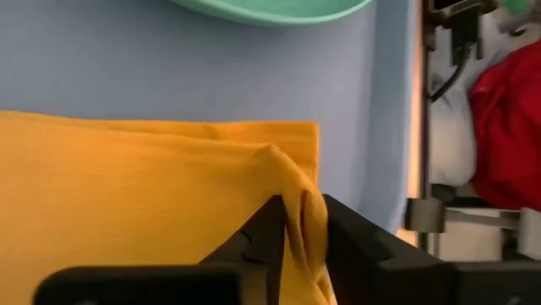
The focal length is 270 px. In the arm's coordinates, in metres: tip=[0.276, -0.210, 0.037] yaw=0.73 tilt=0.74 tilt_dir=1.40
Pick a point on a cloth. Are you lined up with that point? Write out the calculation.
Cloth: at (305, 211)
Spot straight below the gripper: (251, 198)
Offset right in the image ≈ -0.011 m, after correcting for the viewing angle (in raw pixels, the point is right of the landing spot)
Offset up in the image ≈ -0.001 m
Image right, in the arm's axes = (cos(yaw), sin(yaw)) = (cos(0.73), sin(0.73)) = (0.745, 0.667)
Image up, in the arm's axes = (-sin(yaw), cos(yaw)) = (-0.667, 0.745)
Move = offset right × image right + offset up × image up = -0.011 × (0.745, 0.667) + (-0.001) × (-0.667, 0.745) = (-0.008, -0.008) m
Target = tip + move = (0.276, -0.210) + (-0.008, -0.008) = (0.268, -0.218) m
Length of the move = √((-0.008)² + (-0.008)²) = 0.011 m
Lined up (within 0.02 m)? 0.011 < 0.02, so yes
